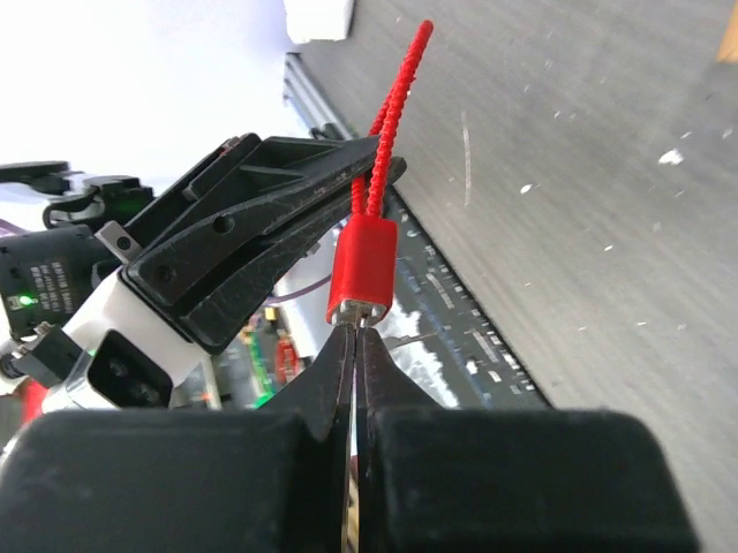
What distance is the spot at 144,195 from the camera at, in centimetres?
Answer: The camera is 32.1 centimetres from the spot at 144,195.
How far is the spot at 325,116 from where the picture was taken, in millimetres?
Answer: 662 millimetres.
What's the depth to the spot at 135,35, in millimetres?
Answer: Somewhere near 640 millimetres.
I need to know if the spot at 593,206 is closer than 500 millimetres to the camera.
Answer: yes
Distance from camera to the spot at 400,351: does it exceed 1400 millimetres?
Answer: no
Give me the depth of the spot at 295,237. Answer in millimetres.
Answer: I'd estimate 206 millimetres.
